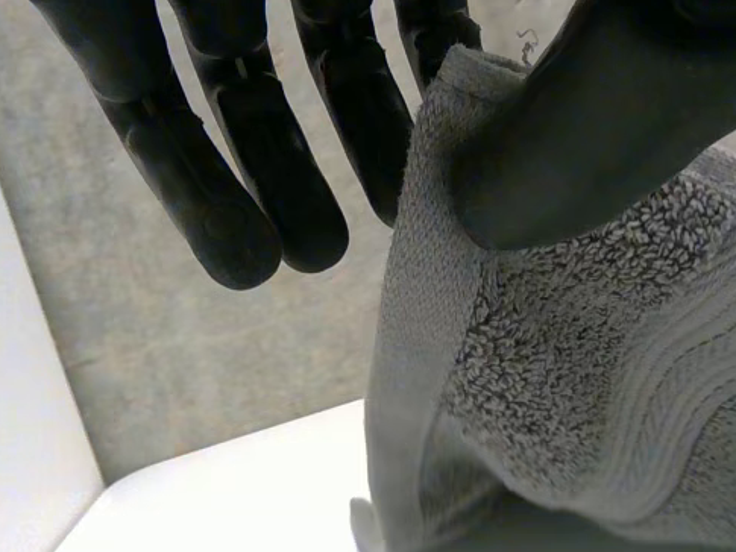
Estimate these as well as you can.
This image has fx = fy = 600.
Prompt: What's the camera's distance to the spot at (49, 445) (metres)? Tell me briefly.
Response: Approximately 0.598 m.

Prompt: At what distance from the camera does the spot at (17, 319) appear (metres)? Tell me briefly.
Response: The spot at (17, 319) sits about 0.616 m away.

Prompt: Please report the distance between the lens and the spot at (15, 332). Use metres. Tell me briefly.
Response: Around 0.605 m.

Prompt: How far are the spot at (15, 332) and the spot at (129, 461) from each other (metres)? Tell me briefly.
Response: That's roughly 0.194 m.

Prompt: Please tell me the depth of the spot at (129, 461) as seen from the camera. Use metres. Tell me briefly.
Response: I'd estimate 0.693 m.

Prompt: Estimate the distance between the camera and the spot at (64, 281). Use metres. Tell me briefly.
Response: I'd estimate 0.678 m.

